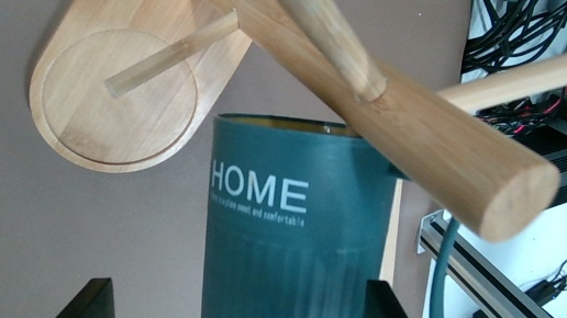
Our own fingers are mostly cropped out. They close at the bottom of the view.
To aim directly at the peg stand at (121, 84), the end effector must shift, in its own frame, up.
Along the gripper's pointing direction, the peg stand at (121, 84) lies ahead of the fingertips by 43mm.
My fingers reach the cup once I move 19mm to the right, 23mm up and 10mm back.
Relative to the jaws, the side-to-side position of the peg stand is 58mm to the left.
